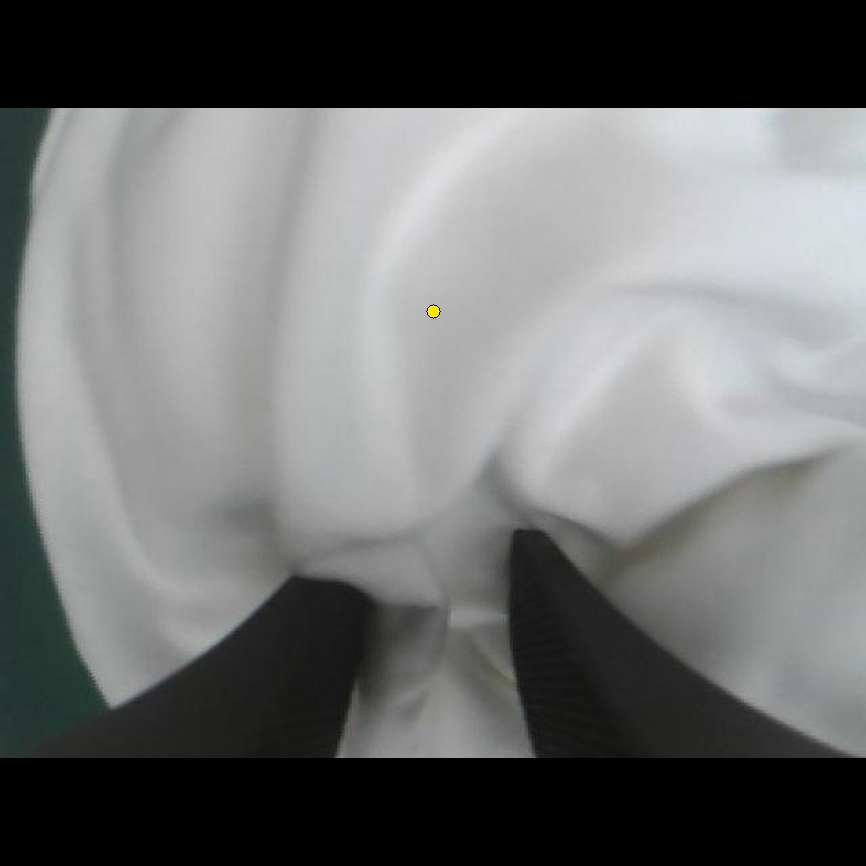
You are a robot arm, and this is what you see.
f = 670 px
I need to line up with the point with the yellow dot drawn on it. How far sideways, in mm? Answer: left 1 mm
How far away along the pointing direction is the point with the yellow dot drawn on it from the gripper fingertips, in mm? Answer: 5 mm
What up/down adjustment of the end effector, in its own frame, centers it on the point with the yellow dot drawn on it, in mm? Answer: up 48 mm
